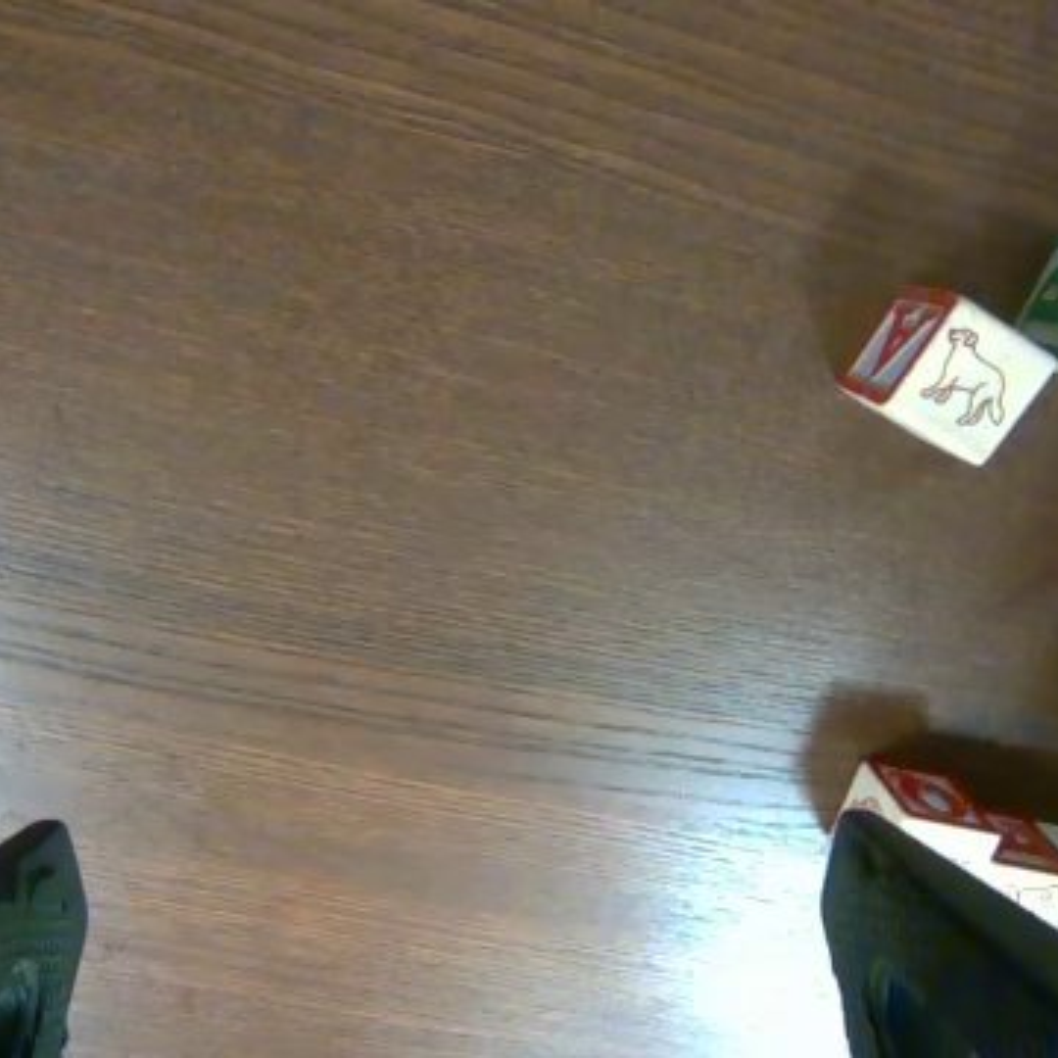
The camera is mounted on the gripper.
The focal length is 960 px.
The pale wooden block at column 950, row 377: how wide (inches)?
The true width of the pale wooden block at column 950, row 377 is 1.5 inches.
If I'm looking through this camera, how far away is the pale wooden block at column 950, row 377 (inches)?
The pale wooden block at column 950, row 377 is at a depth of 8.7 inches.
